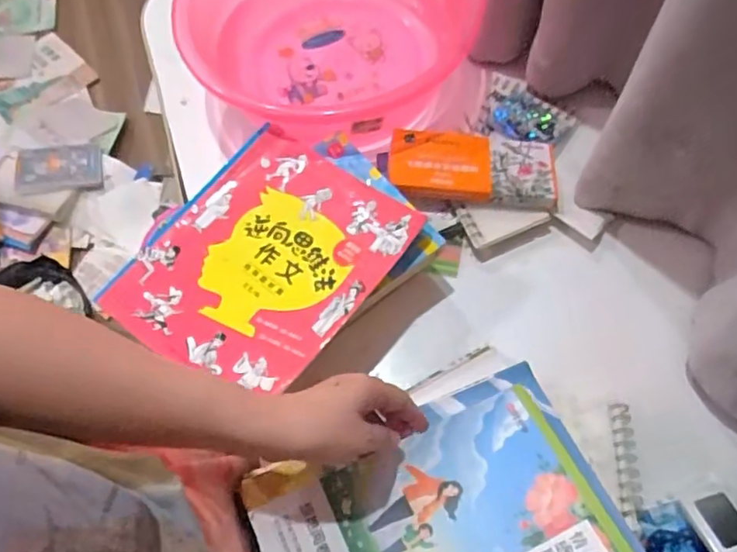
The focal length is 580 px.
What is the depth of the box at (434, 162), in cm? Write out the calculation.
Edges: (387, 163), (492, 168)
Physical size ≈ 11.7 cm
Apparent size = √((492 - 387)² + (168 - 163)²) = 105 px
Depth = focal length · physical size / apparent size = 580 · 11.7 / 105 = 64.6 cm
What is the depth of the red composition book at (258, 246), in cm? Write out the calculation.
Edges: (334, 160), (172, 360)
Physical size ≈ 25.4 cm
Apparent size = √((334 - 172)² + (360 - 160)²) = 257 px
Depth = focal length · physical size / apparent size = 580 · 25.4 / 257 = 57.3 cm
